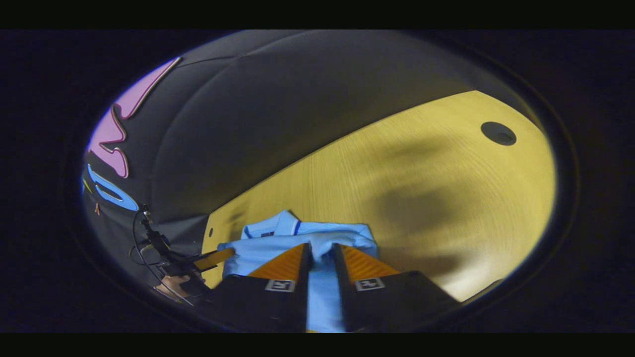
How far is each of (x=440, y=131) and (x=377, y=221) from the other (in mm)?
177

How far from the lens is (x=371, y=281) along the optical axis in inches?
2.63

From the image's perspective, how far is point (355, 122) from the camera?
25.6 centimetres

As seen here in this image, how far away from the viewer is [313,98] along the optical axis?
0.194 m

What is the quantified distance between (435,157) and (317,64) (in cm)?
20.0

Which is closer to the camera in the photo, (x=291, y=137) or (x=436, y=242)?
(x=436, y=242)

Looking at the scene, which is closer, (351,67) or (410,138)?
(351,67)

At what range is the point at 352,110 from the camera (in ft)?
0.750

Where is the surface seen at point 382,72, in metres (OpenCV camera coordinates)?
(0.091, -0.177, 0.160)

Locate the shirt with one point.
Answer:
(307, 238)

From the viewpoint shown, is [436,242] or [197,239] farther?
[197,239]

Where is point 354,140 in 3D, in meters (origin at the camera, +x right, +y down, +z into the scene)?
(0.068, -0.090, 0.283)

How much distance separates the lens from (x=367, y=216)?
0.625ft

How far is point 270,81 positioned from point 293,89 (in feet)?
0.112

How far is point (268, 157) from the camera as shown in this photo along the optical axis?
0.975 ft

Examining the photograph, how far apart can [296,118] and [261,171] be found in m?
0.170

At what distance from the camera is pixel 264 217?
33.7 cm

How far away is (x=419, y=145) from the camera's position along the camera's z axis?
18.8 centimetres
